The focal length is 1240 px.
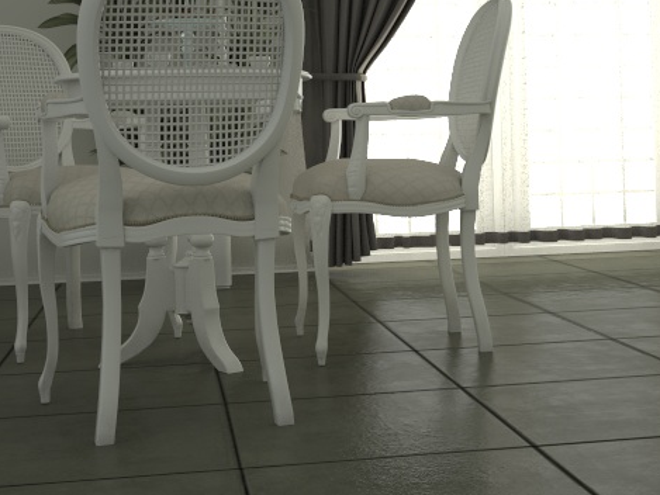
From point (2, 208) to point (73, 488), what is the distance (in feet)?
5.28

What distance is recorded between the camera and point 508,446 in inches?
100.0

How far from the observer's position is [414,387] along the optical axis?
3.17 m

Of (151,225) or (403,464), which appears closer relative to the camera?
(403,464)

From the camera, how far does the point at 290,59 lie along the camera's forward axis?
2700mm

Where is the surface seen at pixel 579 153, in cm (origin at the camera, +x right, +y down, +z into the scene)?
(125, -47, 616)

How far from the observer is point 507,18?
3589 millimetres

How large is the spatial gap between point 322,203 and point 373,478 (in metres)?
1.27

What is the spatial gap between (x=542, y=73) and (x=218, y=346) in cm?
315

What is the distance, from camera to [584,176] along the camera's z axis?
6195mm

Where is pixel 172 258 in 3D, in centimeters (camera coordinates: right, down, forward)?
(-51, 3, 409)

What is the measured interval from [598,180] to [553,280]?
3.44 ft

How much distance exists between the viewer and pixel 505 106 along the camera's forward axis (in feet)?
20.1

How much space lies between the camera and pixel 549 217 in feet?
20.2

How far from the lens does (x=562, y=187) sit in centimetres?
626

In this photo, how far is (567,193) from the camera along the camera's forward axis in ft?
21.5

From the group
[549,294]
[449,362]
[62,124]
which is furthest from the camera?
[549,294]

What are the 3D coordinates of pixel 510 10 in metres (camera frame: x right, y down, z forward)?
(0.53, -0.70, 3.61)

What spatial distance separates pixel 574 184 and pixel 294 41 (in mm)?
3725

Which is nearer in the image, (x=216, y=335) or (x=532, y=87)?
(x=216, y=335)

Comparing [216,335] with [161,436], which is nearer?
[161,436]

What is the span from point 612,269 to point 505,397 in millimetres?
2887

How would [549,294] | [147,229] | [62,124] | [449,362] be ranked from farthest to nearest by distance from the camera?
1. [549,294]
2. [62,124]
3. [449,362]
4. [147,229]
